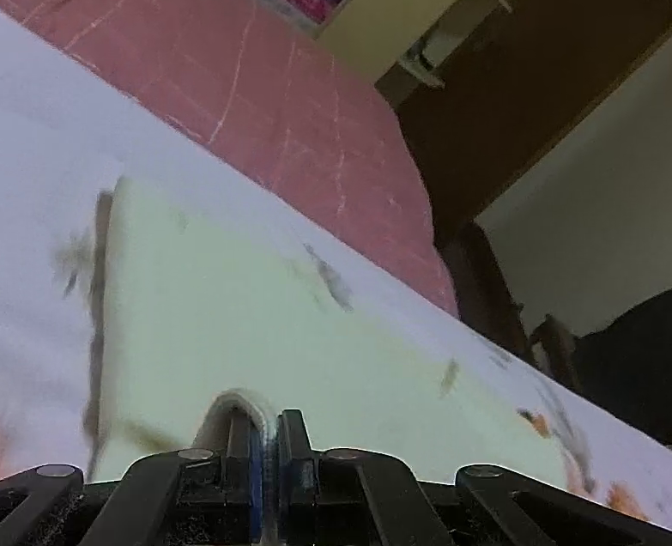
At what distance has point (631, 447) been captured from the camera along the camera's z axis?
0.57 m

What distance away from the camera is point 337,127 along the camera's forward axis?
1.47m

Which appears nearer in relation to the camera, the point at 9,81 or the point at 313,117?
the point at 9,81

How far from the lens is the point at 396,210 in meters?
1.37

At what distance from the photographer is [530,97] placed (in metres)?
3.26

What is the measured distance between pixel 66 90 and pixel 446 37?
9.714 ft

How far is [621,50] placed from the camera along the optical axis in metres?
3.13

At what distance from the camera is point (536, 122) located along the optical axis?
132.53 inches

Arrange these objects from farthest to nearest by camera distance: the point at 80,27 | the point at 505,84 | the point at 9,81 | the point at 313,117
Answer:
1. the point at 505,84
2. the point at 313,117
3. the point at 80,27
4. the point at 9,81

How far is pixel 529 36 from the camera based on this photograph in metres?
3.03

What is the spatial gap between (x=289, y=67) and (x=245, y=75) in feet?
0.94

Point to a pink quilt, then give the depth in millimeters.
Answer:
(180, 21), 1250 millimeters

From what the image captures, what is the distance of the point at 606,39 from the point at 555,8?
37.8 cm

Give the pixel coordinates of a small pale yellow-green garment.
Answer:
(257, 312)

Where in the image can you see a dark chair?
(661, 347)

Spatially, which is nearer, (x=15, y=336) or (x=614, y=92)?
(x=15, y=336)

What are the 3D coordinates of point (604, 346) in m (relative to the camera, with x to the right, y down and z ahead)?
(1.098, 0.293, 2.462)

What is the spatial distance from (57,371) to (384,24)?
8.105 ft

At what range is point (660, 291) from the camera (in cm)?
265.3

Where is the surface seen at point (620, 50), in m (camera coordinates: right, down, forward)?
(1.568, -1.201, 3.133)
